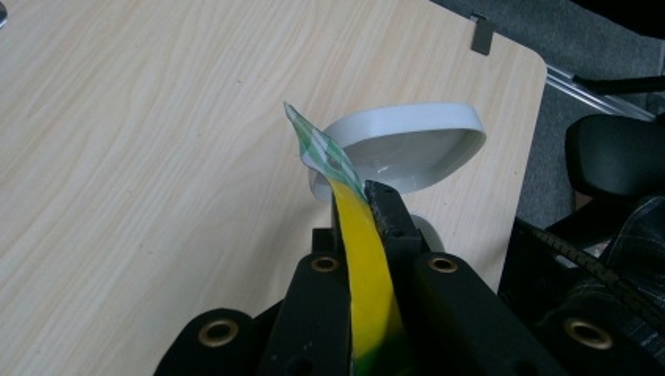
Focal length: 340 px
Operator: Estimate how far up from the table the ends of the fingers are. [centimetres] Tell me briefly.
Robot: The drop is 18cm.
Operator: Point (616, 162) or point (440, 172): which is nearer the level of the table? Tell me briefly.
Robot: It's point (616, 162).
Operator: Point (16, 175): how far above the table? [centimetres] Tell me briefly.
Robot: It's 0cm up.
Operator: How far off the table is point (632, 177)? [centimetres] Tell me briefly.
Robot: It's 3cm up.
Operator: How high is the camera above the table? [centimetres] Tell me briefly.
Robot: It's 29cm up.
